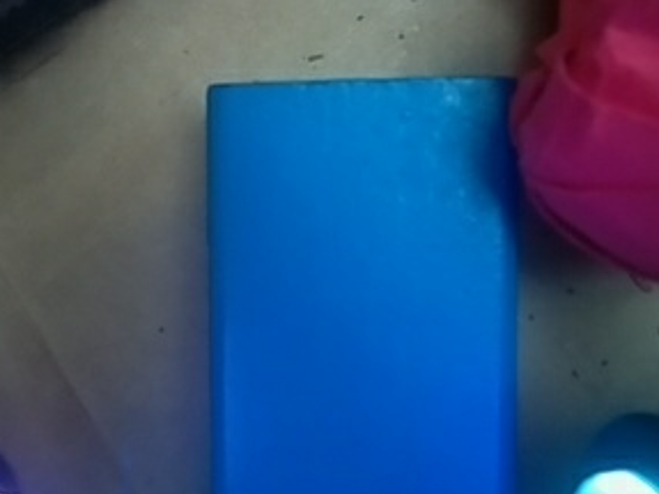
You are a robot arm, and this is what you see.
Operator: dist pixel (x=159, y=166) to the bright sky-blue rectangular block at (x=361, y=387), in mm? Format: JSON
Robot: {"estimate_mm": 36}
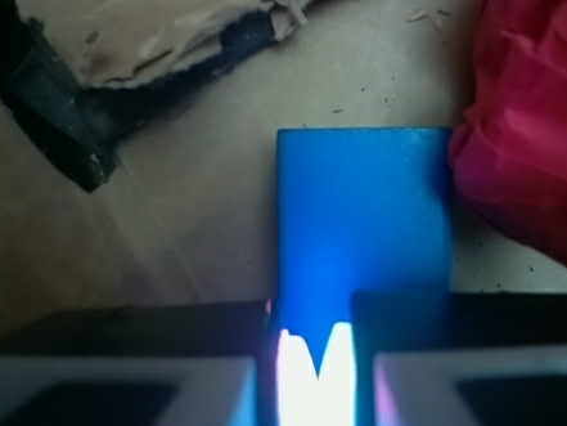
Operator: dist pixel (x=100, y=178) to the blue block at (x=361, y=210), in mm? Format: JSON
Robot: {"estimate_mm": 59}
